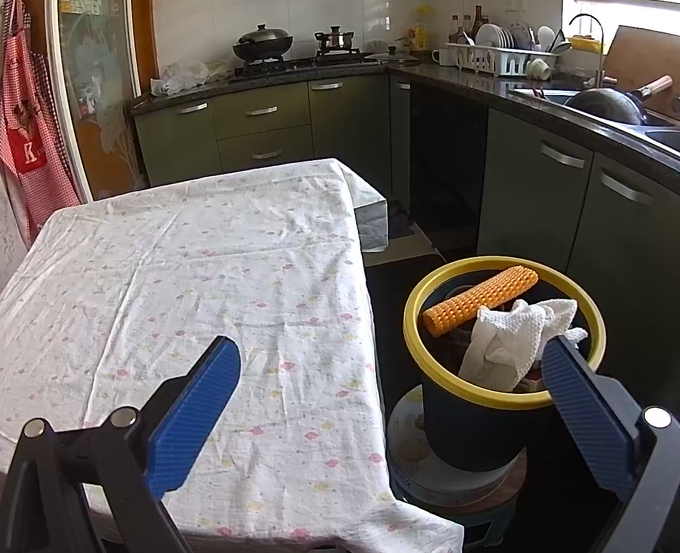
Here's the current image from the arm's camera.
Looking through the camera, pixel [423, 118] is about one hundred thirty-one centimetres away.
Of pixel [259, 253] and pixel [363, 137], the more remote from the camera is pixel [363, 137].
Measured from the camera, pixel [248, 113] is one hundred fifty-six centimetres away.
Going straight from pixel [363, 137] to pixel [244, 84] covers sixty-four centimetres.
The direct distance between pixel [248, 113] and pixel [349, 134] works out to fifty centimetres.
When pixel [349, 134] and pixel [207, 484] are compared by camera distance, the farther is pixel [349, 134].
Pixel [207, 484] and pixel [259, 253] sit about twenty-nine centimetres from each other.
